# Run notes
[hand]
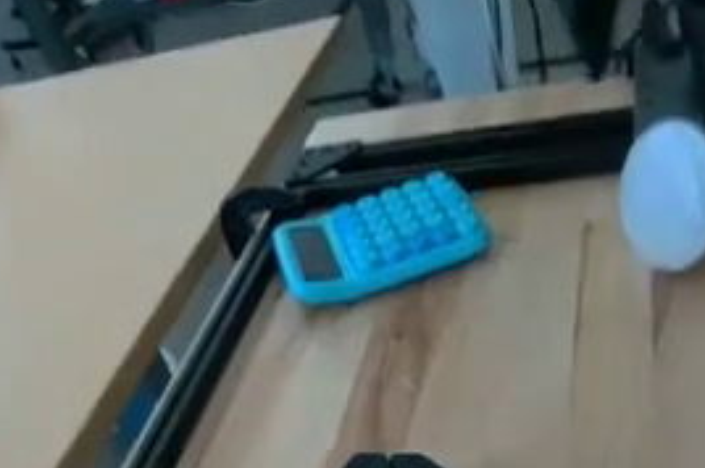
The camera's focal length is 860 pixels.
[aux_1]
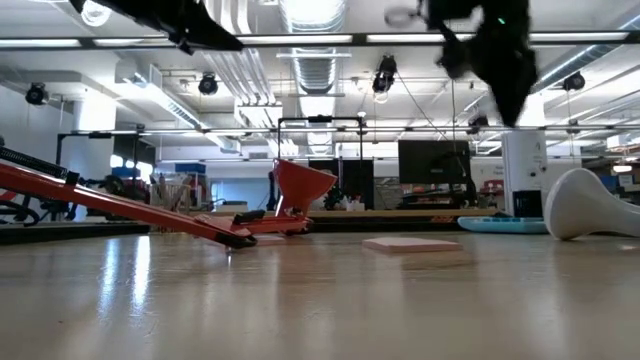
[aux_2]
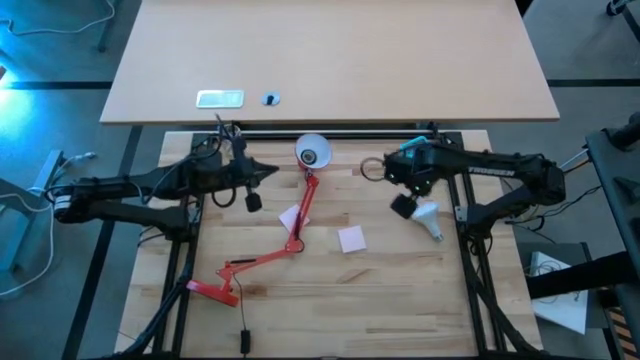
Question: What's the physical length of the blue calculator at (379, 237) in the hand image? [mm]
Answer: 155

